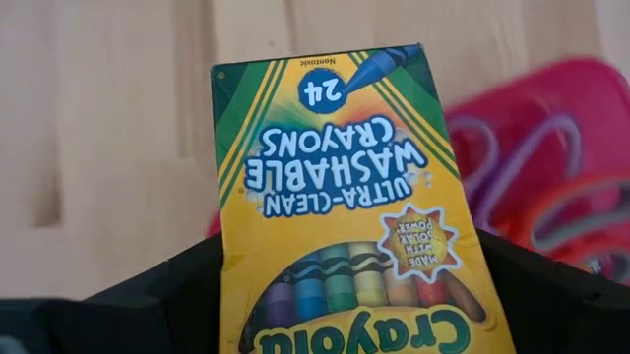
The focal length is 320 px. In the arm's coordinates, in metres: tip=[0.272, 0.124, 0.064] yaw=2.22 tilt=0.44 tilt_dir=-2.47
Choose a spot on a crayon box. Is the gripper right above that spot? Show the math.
Crayon box: at (345, 206)
Going straight down, the gripper lands at: (348, 232)
Offset right in the image ≈ -0.003 m
Offset up in the image ≈ 0.009 m
Image right, in the arm's axes = (cos(yaw), sin(yaw)) = (cos(2.22), sin(2.22)) = (-0.605, 0.797)
Image up, in the arm's axes = (-sin(yaw), cos(yaw)) = (-0.797, -0.605)
Move = offset right * image right + offset up * image up = -0.003 * (-0.605, 0.797) + 0.009 * (-0.797, -0.605) = (-0.005, -0.008) m
Target = tip + move = (0.272, 0.124) + (-0.005, -0.008) = (0.267, 0.116) m
Length of the move = sqrt((-0.005)^2 + (-0.008)^2) = 0.009 m
Lined up (within 0.02 m)? 0.009 < 0.02, so yes
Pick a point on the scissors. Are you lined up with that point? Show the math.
Scissors: at (532, 187)
Going straight down, the gripper lands at: (348, 232)
Offset right in the image ≈ 0.103 m
Offset up in the image ≈ 0.018 m
Image right, in the arm's axes = (cos(yaw), sin(yaw)) = (cos(2.22), sin(2.22)) = (-0.605, 0.797)
Image up, in the arm's axes = (-sin(yaw), cos(yaw)) = (-0.797, -0.605)
Move = offset right * image right + offset up * image up = 0.103 * (-0.605, 0.797) + 0.018 * (-0.797, -0.605) = (-0.077, 0.071) m
Target = tip + move = (0.272, 0.124) + (-0.077, 0.071) = (0.195, 0.195) m
Length of the move = sqrt((-0.077)^2 + 0.071^2) = 0.105 m
Lined up (within 0.02 m)? 0.105 >= 0.02, so no
